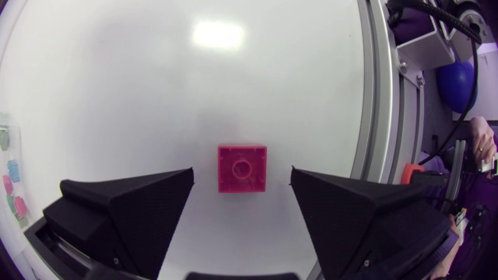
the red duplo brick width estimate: 3.2 centimeters
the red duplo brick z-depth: 11.6 centimeters
